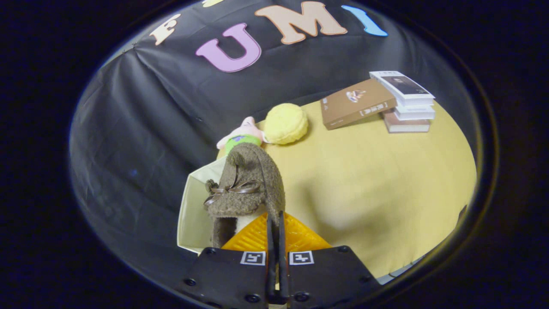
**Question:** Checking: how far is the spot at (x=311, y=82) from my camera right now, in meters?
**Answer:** 0.592

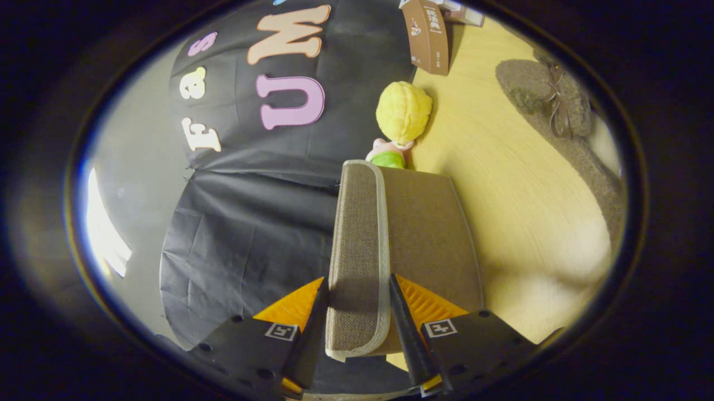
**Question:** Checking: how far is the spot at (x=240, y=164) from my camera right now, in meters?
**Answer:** 0.875

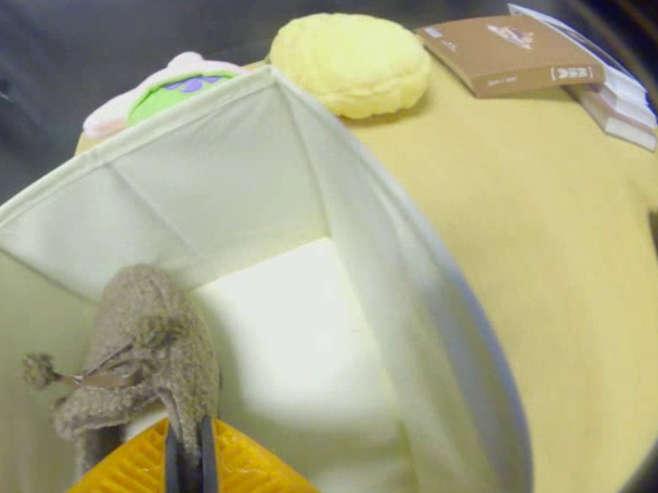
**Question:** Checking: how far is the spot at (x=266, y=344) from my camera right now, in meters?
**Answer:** 0.229

